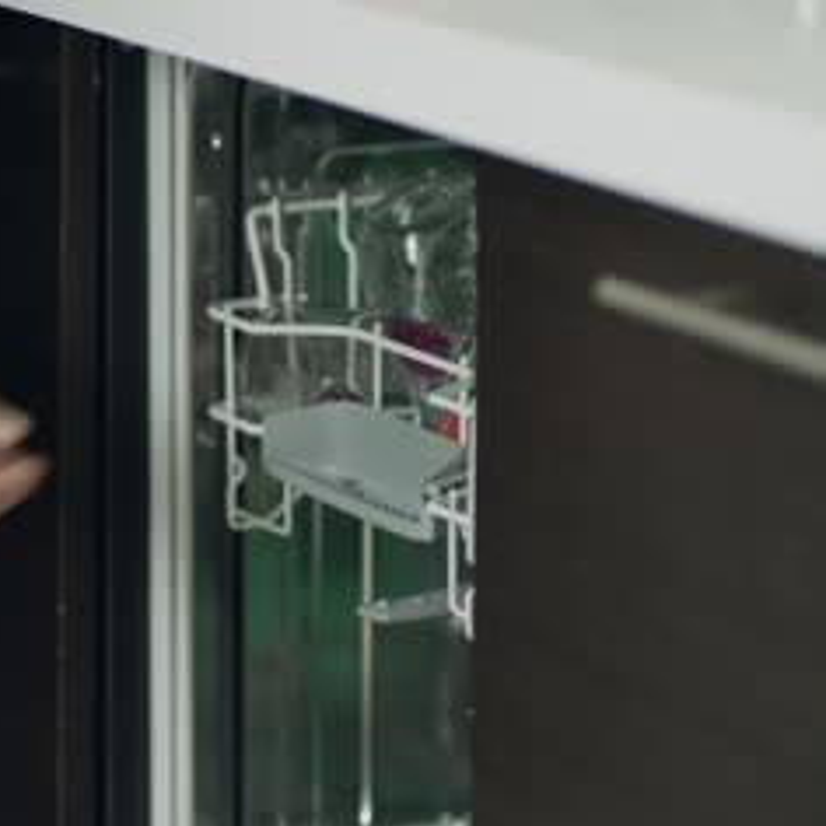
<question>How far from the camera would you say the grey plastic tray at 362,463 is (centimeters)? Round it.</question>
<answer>261 centimeters</answer>
